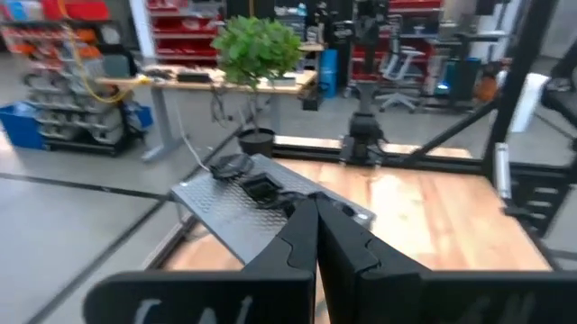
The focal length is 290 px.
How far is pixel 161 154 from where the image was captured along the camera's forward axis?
9.662ft

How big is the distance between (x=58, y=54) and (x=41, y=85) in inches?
15.53

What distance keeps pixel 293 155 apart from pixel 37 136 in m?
3.31

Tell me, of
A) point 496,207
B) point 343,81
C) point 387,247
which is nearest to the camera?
point 387,247

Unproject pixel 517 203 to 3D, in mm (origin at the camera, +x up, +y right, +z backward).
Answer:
(-112, 649, -825)

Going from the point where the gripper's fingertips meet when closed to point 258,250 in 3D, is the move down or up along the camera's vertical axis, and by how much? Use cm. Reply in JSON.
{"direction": "down", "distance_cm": 10.2}

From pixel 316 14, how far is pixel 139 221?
3831 millimetres

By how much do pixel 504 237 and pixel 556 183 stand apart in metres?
0.35

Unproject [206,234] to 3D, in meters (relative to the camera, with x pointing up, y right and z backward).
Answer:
(-0.153, -0.184, -0.639)

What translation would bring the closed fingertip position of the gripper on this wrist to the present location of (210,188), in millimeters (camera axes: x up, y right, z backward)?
(-26, -163, -447)

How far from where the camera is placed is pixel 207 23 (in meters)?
4.48

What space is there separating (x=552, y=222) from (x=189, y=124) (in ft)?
11.67

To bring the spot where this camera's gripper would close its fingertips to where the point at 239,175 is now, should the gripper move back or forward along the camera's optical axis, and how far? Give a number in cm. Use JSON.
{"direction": "forward", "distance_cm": 45.9}

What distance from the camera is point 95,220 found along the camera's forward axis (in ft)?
6.72

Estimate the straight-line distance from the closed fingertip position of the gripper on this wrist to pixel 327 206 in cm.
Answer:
1.2

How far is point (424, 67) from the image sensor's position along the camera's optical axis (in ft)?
12.48

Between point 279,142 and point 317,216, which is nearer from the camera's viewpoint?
point 317,216

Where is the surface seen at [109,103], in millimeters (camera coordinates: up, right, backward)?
(576, -1718, -2742)

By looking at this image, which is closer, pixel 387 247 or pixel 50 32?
pixel 387 247

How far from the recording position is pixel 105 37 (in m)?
2.46

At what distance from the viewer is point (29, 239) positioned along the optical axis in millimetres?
1893

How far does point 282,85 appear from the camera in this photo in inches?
84.22

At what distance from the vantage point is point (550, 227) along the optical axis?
0.84 meters

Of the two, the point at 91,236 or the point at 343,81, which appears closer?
the point at 91,236

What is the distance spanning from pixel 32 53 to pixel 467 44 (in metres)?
4.48

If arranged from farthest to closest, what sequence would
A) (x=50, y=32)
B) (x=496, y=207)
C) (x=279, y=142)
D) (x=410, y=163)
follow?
(x=50, y=32) > (x=279, y=142) > (x=410, y=163) > (x=496, y=207)

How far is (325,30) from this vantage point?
4162mm
